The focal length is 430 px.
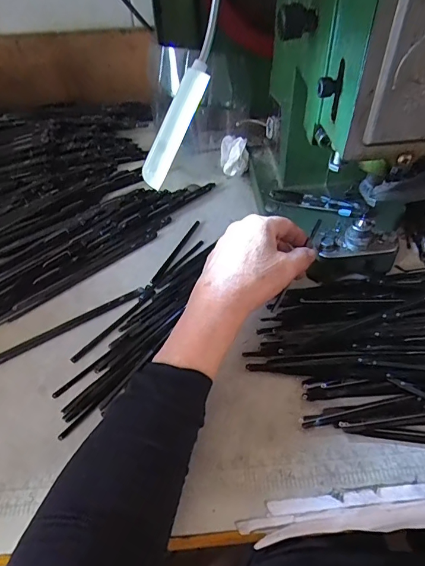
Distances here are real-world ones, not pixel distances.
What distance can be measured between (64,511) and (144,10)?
0.58 meters

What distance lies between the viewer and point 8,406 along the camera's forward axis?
0.35 metres

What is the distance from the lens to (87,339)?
38.5 centimetres

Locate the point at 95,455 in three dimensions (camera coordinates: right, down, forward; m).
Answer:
(-0.069, 0.102, 0.252)

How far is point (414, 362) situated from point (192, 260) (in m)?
0.23

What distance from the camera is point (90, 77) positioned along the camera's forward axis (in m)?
0.60

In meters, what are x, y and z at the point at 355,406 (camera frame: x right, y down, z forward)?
(0.110, 0.096, 0.330)

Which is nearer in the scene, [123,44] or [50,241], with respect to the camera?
[50,241]

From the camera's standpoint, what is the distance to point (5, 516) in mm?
294

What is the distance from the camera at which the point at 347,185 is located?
0.47 meters

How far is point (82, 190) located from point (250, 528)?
0.40 meters

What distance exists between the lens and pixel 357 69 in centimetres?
24.7

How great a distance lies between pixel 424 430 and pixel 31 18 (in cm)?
66.2

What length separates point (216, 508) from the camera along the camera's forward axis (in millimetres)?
292

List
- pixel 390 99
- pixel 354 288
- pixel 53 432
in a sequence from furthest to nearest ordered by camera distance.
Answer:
pixel 354 288 > pixel 53 432 > pixel 390 99

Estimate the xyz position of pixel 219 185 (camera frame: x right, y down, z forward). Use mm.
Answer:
(9, -119, 523)

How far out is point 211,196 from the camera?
503mm

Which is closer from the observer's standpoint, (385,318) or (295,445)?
(295,445)

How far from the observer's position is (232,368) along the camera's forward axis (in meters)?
0.36

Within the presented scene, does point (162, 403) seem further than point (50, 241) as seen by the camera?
No

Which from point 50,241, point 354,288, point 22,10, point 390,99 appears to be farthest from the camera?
point 22,10

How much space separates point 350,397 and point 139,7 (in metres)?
0.54

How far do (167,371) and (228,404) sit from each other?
3.25 inches
